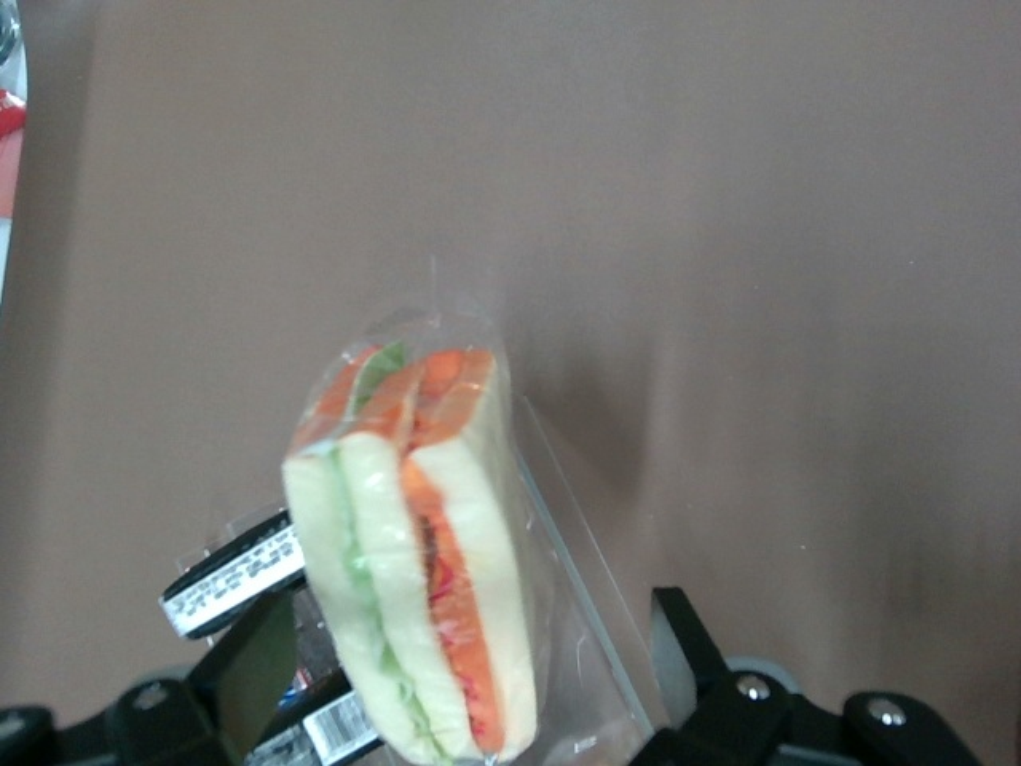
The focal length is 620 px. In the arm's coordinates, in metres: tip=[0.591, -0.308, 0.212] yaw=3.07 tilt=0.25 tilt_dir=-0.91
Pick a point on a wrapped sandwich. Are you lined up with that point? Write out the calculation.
Wrapped sandwich: pixel (423, 557)
Going straight down, the gripper lands at: (478, 594)
Gap right in the picture ~ -0.005 m
Gap up in the picture ~ 0.015 m
Picture right, in the arm's axes = (cos(yaw), sin(yaw)) = (cos(3.07), sin(3.07)) = (-0.997, 0.072)
Picture up, in the arm's axes = (-sin(yaw), cos(yaw)) = (-0.072, -0.997)
Move = gap right * picture right + gap up * picture up = -0.005 * (-0.997, 0.072) + 0.015 * (-0.072, -0.997) = (0.004, -0.015) m
Goal = tip + move = (0.591, -0.308) + (0.004, -0.015) = (0.595, -0.323) m
Length of the move = sqrt(0.004**2 + (-0.015)**2) = 0.016 m
Lined up (within 0.02 m)? 0.016 < 0.02, so yes
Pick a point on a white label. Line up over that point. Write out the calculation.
White label: pixel (240, 575)
Going straight down, the gripper lands at: (478, 594)
Gap right in the picture ~ -0.117 m
Gap up in the picture ~ -0.017 m, ignoring height (the point only appears above the landing spot because of the viewpoint)
Picture right, in the arm's axes = (cos(yaw), sin(yaw)) = (cos(3.07), sin(3.07)) = (-0.997, 0.072)
Picture up, in the arm's axes = (-sin(yaw), cos(yaw)) = (-0.072, -0.997)
Move = gap right * picture right + gap up * picture up = -0.117 * (-0.997, 0.072) + (-0.017) * (-0.072, -0.997) = (0.118, 0.009) m
Goal = tip + move = (0.591, -0.308) + (0.118, 0.009) = (0.709, -0.299) m
Length of the move = sqrt(0.118**2 + 0.009**2) = 0.118 m
Already lined up (within 0.02 m)? 0.118 >= 0.02, so no
